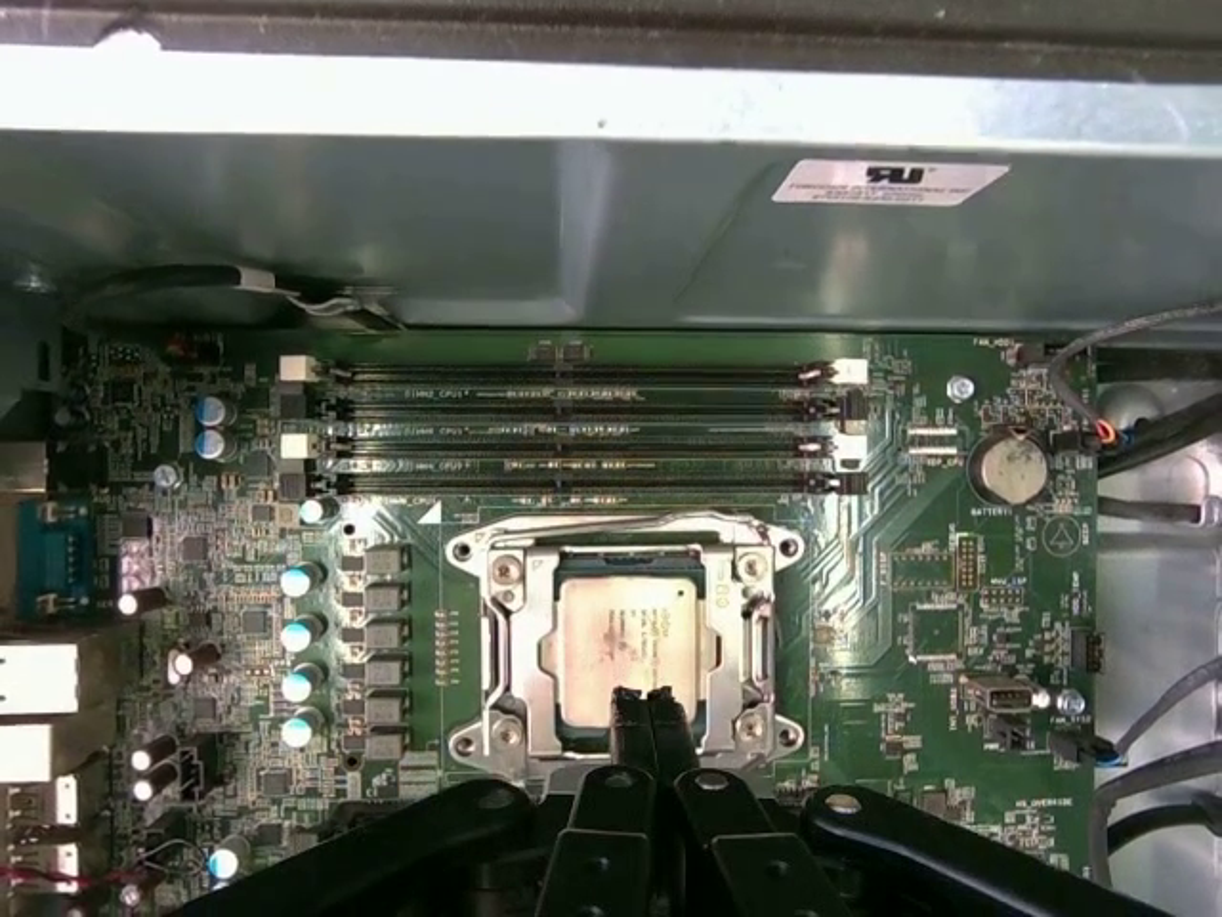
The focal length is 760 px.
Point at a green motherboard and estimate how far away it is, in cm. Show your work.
Position in the image: (888, 488)
Edge pixels: (99, 598), (1092, 603)
Apparent span = √((1092 − 99)² + (603 − 598)²) = 993 px
True span ≈ 29.4 cm
Depth = focal length × true span ÷ apparent span = 760 × 29.4 ÷ 993 = 22.5 cm
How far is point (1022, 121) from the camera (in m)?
0.071
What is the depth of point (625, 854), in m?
0.088
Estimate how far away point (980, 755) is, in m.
0.229
